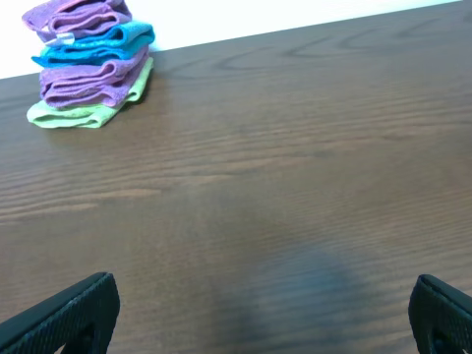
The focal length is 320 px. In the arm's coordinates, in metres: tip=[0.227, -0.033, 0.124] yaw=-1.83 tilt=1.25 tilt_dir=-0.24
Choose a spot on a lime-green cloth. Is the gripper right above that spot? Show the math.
Lime-green cloth: pixel (91, 116)
Where the gripper would land: below the picture
Gap right in the picture ≈ -0.222 m
Gap up in the picture ≈ 0.293 m
Picture right, in the arm's axes = (cos(yaw), sin(yaw)) = (cos(-1.83), sin(-1.83)) = (-0.256, -0.967)
Picture up, in the arm's axes = (-sin(yaw), cos(yaw)) = (0.967, -0.256)
Move = gap right * picture right + gap up * picture up = -0.222 * (-0.256, -0.967) + 0.293 * (0.967, -0.256) = (0.340, 0.140) m
Goal = tip + move = (0.227, -0.033) + (0.340, 0.140) = (0.567, 0.107) m
Length of the move = sqrt(0.340^2 + 0.140^2) = 0.368 m
Lined up (within 0.02 m)? 0.368 >= 0.02, so no
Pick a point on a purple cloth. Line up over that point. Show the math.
Purple cloth: pixel (78, 85)
Where the gripper would land: below the picture
Gap right in the picture ≈ -0.233 m
Gap up in the picture ≈ 0.316 m
Picture right, in the arm's axes = (cos(yaw), sin(yaw)) = (cos(-1.83), sin(-1.83)) = (-0.256, -0.967)
Picture up, in the arm's axes = (-sin(yaw), cos(yaw)) = (0.967, -0.256)
Move = gap right * picture right + gap up * picture up = -0.233 * (-0.256, -0.967) + 0.316 * (0.967, -0.256) = (0.365, 0.144) m
Goal = tip + move = (0.227, -0.033) + (0.365, 0.144) = (0.592, 0.111) m
Length of the move = sqrt(0.365^2 + 0.144^2) = 0.392 m
Lined up before moving (within 0.02 m)? 0.392 >= 0.02, so no
